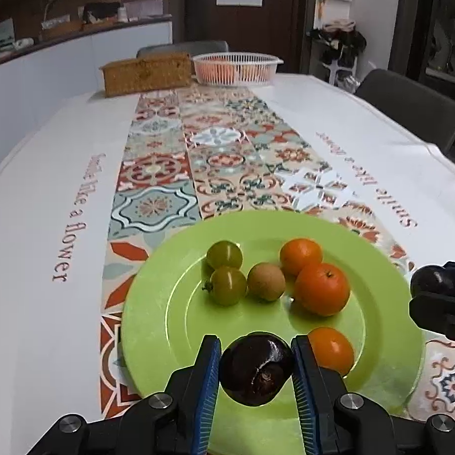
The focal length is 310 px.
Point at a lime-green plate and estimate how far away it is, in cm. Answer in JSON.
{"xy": [145, 321], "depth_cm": 19.8}
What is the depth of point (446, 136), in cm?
50.5
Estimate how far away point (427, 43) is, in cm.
125.3
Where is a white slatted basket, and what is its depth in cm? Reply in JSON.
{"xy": [237, 67], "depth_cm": 72.2}
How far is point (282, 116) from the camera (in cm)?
56.0
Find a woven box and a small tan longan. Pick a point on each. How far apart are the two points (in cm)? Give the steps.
Woven box: pixel (147, 72), depth: about 68.3 cm
Small tan longan: pixel (265, 282), depth: about 21.9 cm
Gap in the image plane: about 62.1 cm
Depth gap = 68.3 - 21.9 = 46.4 cm
Total distance = sqrt(gap in the image plane^2 + depth gap^2) = sqrt(62.1^2 + 46.4^2) = 77.5 cm
